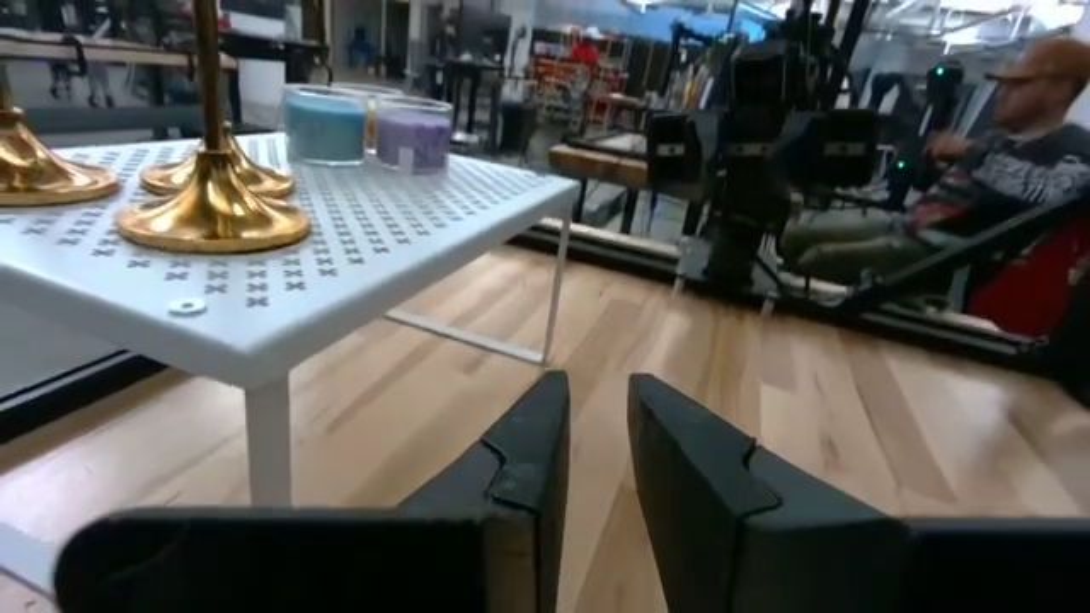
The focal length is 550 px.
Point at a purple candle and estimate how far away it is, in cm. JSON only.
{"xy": [411, 121], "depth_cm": 36.5}
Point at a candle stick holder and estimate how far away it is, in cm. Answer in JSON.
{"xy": [213, 220], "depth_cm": 20.7}
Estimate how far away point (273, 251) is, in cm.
21.3
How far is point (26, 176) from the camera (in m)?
0.220
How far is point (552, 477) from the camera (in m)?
0.069
